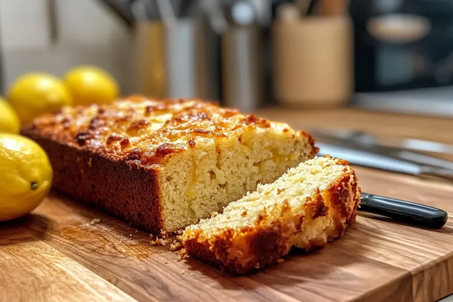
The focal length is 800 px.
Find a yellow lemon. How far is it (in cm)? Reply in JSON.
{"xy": [37, 95], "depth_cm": 80.7}
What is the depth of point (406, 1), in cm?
95.0
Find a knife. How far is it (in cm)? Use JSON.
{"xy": [404, 211], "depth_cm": 53.6}
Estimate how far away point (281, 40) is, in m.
1.006
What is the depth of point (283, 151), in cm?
58.9
